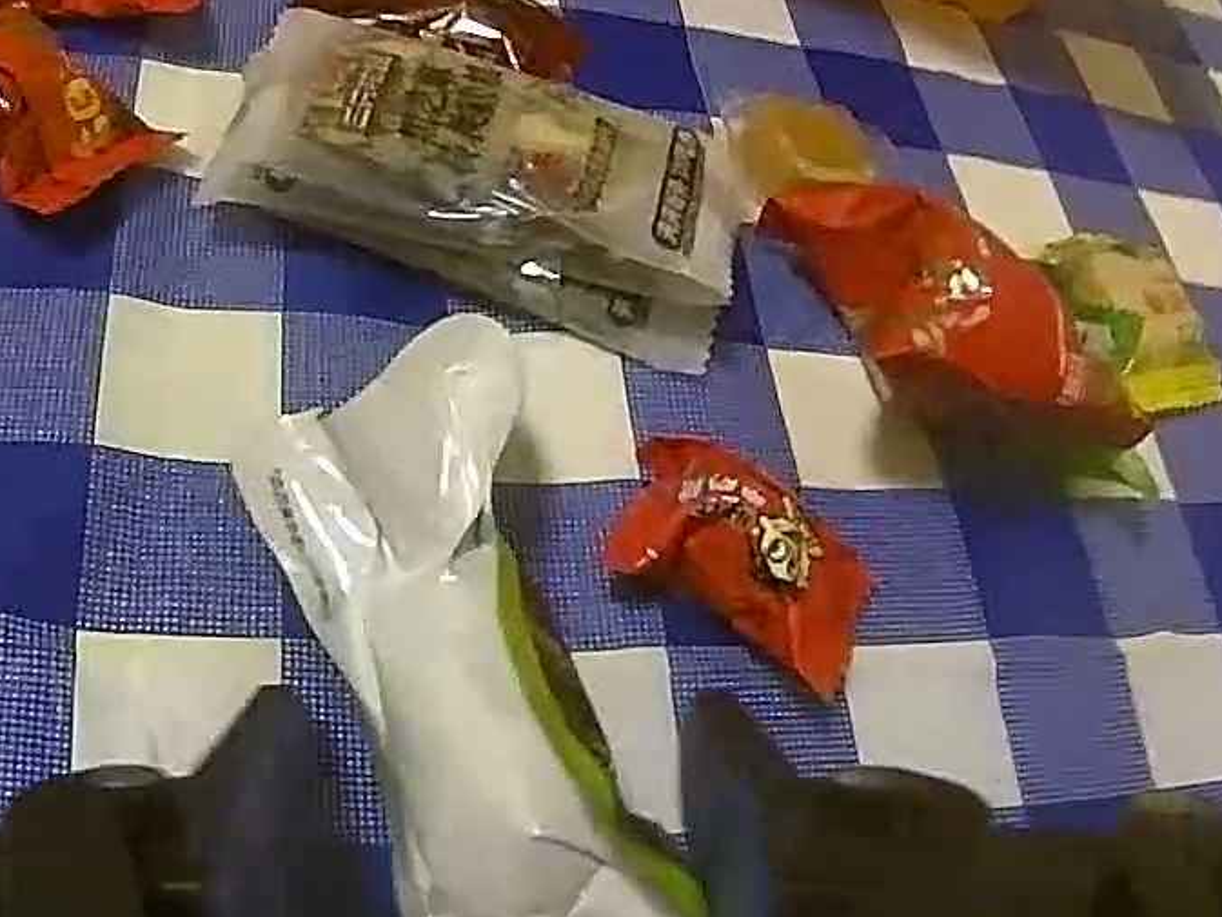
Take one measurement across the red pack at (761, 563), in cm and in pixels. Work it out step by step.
Real size ≈ 3.8 cm
Edge pixels: (639, 494), (858, 619)
Size in the image = sqrt((858 - 639)^2 + (619 - 494)^2) = 252 px
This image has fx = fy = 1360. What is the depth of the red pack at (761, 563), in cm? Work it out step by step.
Distance from the camera = focal length * real size / size in the image = 1360 * 3.8 / 252 = 20.5 cm
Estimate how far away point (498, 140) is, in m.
0.217
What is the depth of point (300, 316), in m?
0.214
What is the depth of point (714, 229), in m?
0.220
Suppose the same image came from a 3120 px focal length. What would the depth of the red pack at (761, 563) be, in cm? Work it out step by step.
Distance from the camera = focal length * real size / size in the image = 3120 * 3.8 / 252 = 47.0 cm
